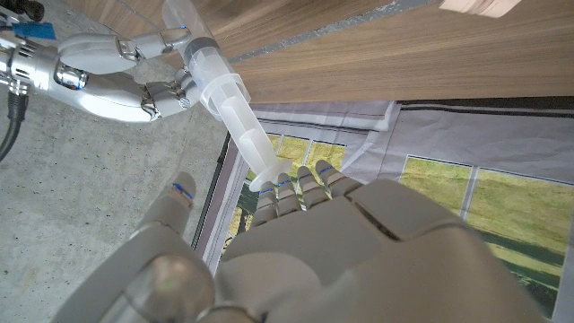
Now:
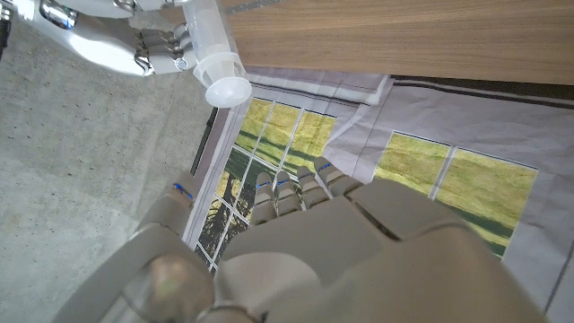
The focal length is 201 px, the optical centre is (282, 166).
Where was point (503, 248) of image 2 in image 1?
[557, 278]
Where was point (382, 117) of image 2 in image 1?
[394, 142]
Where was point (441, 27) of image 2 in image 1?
[443, 54]
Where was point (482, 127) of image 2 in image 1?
[503, 145]
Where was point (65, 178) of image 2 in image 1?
[82, 228]
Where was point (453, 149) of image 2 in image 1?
[475, 170]
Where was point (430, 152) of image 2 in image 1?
[450, 174]
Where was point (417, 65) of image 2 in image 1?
[423, 89]
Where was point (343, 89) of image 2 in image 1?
[350, 118]
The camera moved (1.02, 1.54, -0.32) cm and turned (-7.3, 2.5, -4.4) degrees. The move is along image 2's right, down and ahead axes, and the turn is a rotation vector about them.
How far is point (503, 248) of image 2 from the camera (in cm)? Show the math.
Same point in image 1: (557, 278)
Lens distortion: small, but non-square pixels can throw off triangulation
Depth by eye ~ 32.4 cm
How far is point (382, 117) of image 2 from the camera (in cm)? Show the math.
Same point in image 1: (394, 142)
Lens distortion: small
Without the rotation = (394, 142) rotated by (7.3, -2.5, 4.4) degrees = (387, 125)
Parallax in y = 125 - 117 = 8 px, too small to triangulate
Depth by eye ~ 49.5 cm
